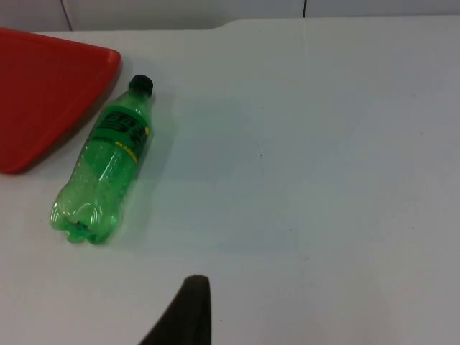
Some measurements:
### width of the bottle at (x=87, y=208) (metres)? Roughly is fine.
About 0.06 metres across.

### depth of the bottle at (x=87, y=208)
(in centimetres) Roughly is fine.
44 centimetres or so.

